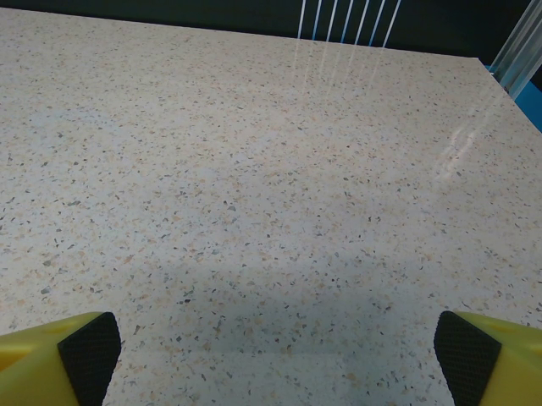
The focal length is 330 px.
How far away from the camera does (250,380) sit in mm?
157

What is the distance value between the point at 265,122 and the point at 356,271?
0.501ft

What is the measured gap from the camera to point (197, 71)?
0.33m

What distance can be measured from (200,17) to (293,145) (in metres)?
0.24

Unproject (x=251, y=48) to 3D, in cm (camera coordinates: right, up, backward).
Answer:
(-2.4, 17.9, -37.4)

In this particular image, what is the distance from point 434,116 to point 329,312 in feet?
0.79

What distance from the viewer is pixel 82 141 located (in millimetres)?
249

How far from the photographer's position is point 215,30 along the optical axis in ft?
1.30

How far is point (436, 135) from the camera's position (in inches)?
11.84

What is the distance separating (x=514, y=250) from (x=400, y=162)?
10.1 centimetres

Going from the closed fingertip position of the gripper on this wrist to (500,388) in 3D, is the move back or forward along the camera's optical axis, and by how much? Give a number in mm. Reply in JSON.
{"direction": "back", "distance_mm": 25}

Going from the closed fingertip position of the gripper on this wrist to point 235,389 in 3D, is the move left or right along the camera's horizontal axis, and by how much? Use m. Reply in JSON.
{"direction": "left", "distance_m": 0.019}

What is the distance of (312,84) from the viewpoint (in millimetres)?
337

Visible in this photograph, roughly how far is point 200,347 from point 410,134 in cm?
24.8

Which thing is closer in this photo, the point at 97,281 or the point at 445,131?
the point at 97,281

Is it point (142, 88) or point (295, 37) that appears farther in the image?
point (295, 37)

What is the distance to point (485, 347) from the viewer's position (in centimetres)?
7.2

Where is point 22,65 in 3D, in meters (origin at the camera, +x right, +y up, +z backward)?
(-0.234, 0.132, -0.307)

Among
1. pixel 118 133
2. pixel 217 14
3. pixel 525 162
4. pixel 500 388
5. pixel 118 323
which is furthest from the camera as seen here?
pixel 217 14

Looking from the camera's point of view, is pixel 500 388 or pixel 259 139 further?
pixel 259 139

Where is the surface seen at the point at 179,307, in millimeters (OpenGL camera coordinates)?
(-49, -54, -176)

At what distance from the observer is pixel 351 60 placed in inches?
14.97

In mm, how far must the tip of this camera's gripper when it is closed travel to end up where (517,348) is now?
55

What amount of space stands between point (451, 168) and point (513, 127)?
0.12m

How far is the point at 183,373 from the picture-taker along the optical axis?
15.6cm

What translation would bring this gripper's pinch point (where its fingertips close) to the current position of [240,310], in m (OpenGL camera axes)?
(-0.018, -0.022, -0.085)

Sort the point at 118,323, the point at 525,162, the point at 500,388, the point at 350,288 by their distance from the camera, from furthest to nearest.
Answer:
the point at 525,162 → the point at 350,288 → the point at 118,323 → the point at 500,388
